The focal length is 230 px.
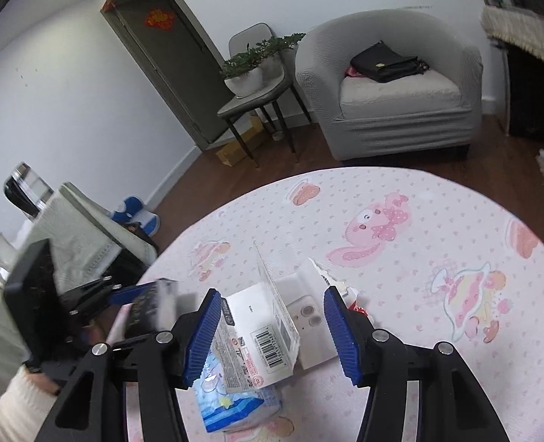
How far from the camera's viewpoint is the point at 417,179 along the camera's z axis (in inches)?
7.04

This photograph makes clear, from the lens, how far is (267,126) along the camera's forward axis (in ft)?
5.418

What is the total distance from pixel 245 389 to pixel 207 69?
110.46 inches

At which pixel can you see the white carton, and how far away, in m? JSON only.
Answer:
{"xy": [261, 335], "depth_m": 0.132}

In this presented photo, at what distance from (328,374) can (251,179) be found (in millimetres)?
1341

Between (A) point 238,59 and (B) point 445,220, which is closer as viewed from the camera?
(B) point 445,220

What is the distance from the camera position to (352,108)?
0.727 metres

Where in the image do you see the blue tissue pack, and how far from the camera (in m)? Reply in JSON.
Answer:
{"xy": [235, 403], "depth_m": 0.106}

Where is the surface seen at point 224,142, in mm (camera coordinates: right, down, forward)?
(-471, -778, 2175)

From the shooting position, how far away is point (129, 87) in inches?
61.40

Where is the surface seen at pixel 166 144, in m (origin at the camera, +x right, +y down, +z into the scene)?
(-1.010, -0.739, 1.982)

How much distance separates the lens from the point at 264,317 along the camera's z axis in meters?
0.141

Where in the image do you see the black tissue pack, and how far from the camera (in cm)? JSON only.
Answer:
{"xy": [151, 309], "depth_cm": 17.0}

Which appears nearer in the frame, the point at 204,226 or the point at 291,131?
the point at 204,226

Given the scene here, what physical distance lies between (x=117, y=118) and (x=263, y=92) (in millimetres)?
1388

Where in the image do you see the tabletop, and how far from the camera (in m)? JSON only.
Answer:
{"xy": [443, 222], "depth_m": 0.142}

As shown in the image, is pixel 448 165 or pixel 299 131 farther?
pixel 299 131

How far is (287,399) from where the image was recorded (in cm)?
11.3

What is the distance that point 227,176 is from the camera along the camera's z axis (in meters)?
1.585

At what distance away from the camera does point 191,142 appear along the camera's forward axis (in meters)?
2.203

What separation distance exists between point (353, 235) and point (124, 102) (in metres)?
2.225

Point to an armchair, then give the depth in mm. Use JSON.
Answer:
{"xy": [386, 89], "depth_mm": 672}

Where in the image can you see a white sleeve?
(15,419)
